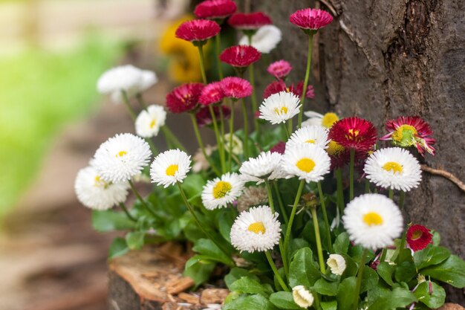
Edge to edge, the wood chip at pixel (214, 296) spans 1cm.
The camera's distance to the green stem at pixel (306, 78) comes out to 64cm.
Of the wood chip at pixel (214, 296) and the white daisy flower at pixel (373, 221), the one nearer the lens is the white daisy flower.
At full length, the wood chip at pixel (214, 296) measures close to 2cm.
